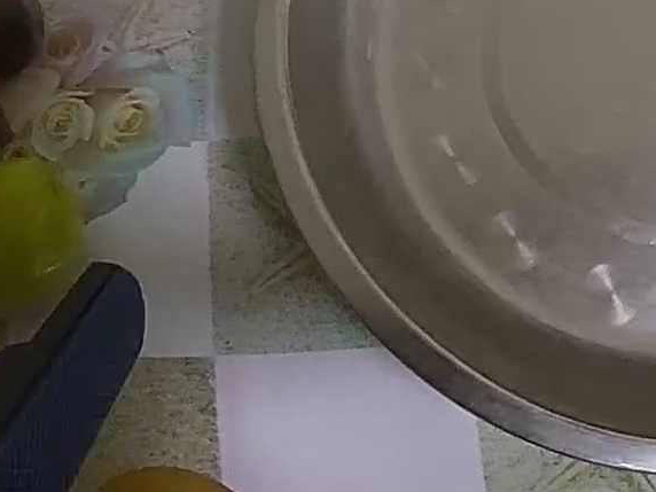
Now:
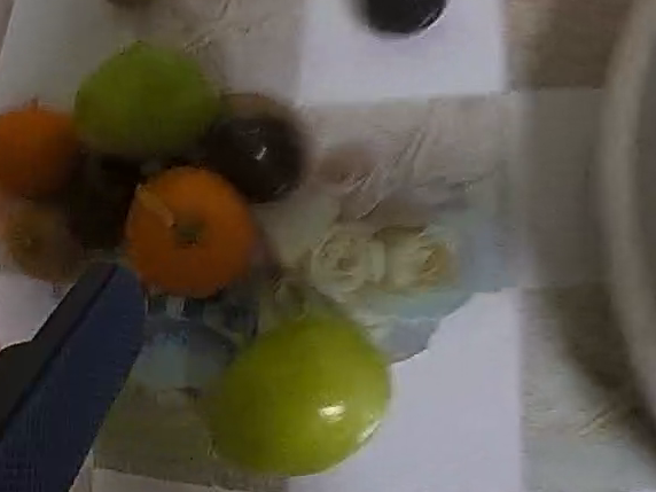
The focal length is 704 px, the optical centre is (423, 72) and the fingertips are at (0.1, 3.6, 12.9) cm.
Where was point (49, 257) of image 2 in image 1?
out of view
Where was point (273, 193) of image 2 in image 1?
[8, 69]
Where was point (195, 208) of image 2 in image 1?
out of view
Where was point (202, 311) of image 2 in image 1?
out of view
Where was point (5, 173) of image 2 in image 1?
out of view
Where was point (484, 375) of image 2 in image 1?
[176, 224]
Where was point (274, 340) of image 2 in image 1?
out of view
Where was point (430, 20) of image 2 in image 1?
out of view
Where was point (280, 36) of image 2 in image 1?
out of view
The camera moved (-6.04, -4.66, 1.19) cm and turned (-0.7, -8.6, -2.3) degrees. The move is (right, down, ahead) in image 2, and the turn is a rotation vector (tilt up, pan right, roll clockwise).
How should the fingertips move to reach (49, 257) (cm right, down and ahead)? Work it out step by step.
Same point in image 1: out of view, so can't triangulate
Estimated depth: about 19.6 cm
Right of the camera: about -11.9 cm
Down from the camera: about 5.9 cm
From the fingertips = (right, down, depth) - fingertips = (-11.9, 5.9, 19.6) - (0.1, 3.6, 12.9) = (-12.0, 2.3, 6.7) cm
If I closed now, would that point be between the fingertips? no
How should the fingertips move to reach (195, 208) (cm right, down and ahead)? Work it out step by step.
Same point in image 1: out of view, so can't triangulate
Estimated depth: about 18.5 cm
Right of the camera: about -6.3 cm
Down from the camera: about 3.7 cm
From the fingertips = (right, down, depth) - fingertips = (-6.3, 3.7, 18.5) - (0.1, 3.6, 12.9) = (-6.4, 0.1, 5.6) cm
If I closed now, would that point be between the fingertips? no
